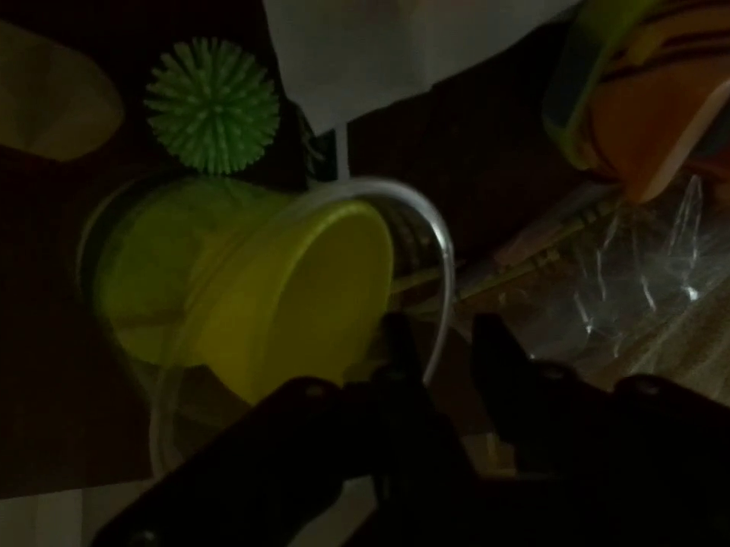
How much farther into the scene does the surface at x=584, y=226 lie than the surface at x=712, y=128 in mm? Format: JSON
Answer: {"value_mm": 113}
Of the surface at x=549, y=90 and the surface at x=627, y=295, which has the smaller depth? Format: JSON
Answer: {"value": "surface at x=549, y=90"}
Tell me how far into the scene the surface at x=356, y=23 sits, measured from the camera. (Unit: mm) Format: JSON
Answer: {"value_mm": 150}
I want to know how far the surface at x=417, y=306 is from the camera. (Unit: mm) Format: JSON
Answer: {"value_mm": 315}
depth from camera for the surface at x=591, y=118
(Unit: mm) Format: JSON
Answer: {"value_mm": 189}
Using depth, how far is the surface at x=356, y=23 from the surface at x=549, y=90 in mm? Format: JSON
Answer: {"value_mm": 85}
